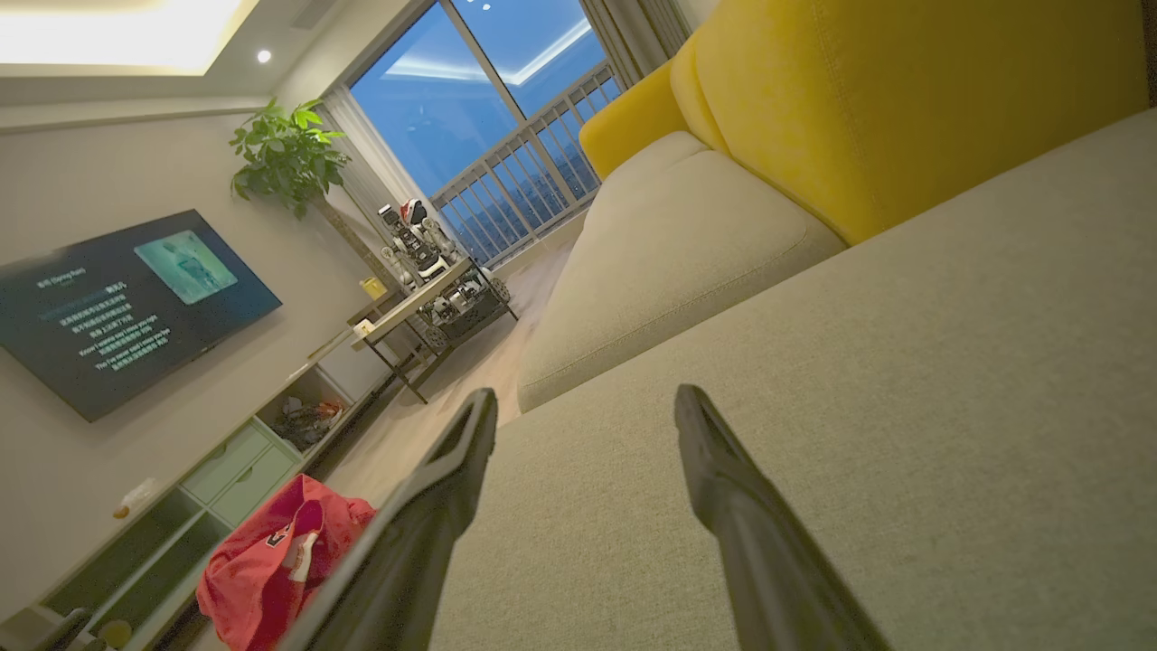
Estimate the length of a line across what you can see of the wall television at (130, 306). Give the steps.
Real size ≈ 72.2 cm
Opposite edges: (89, 240), (171, 373)
Size in pixels = sqrt((171 - 89)^2 + (373 - 240)^2) = 156 px
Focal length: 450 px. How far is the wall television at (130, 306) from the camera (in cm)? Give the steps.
Distance = focal length * real size / size in pixels = 450 * 72.2 / 156 = 208.3 cm
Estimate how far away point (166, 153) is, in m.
2.539
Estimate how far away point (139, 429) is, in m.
1.877
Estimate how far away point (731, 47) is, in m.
0.686
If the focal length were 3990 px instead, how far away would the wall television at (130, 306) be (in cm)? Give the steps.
Distance = focal length * real size / size in pixels = 3990 * 72.2 / 156 = 1846.7 cm
